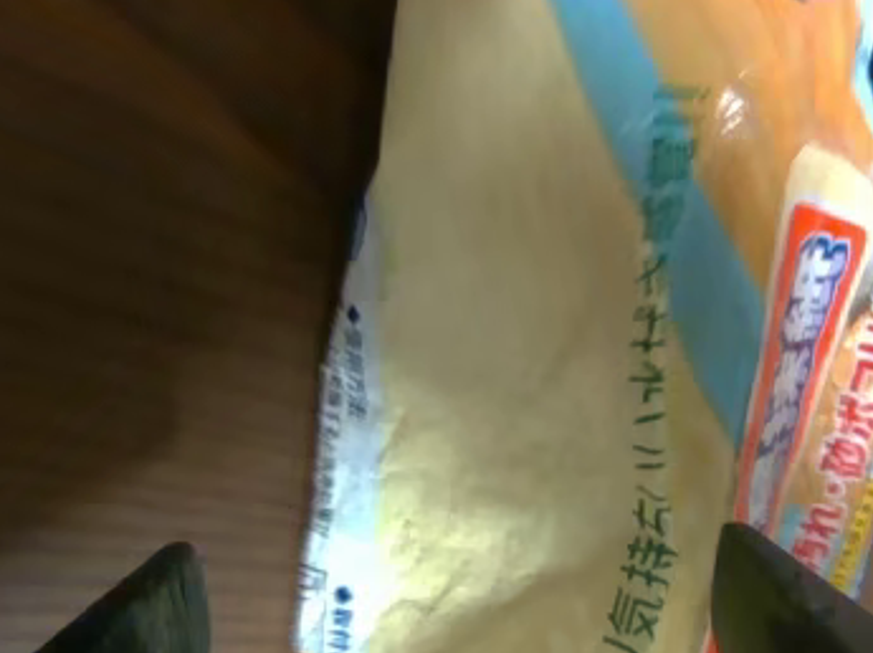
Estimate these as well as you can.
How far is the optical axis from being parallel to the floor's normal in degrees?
39
